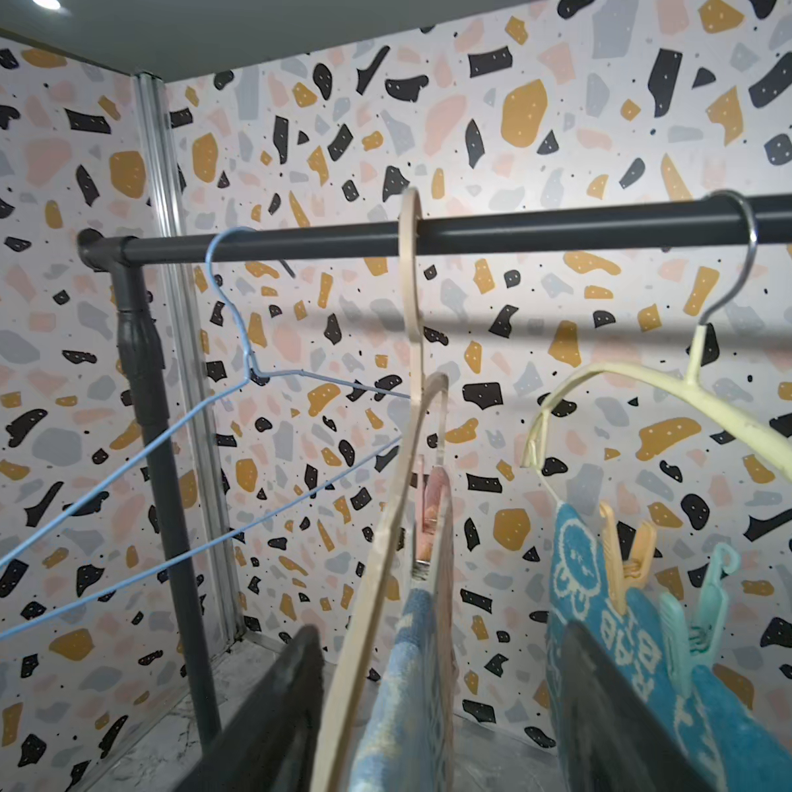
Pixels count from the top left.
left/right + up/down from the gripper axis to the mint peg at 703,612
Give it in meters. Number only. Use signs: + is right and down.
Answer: 0.130, 0.103
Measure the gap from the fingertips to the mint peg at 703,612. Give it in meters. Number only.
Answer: 0.190
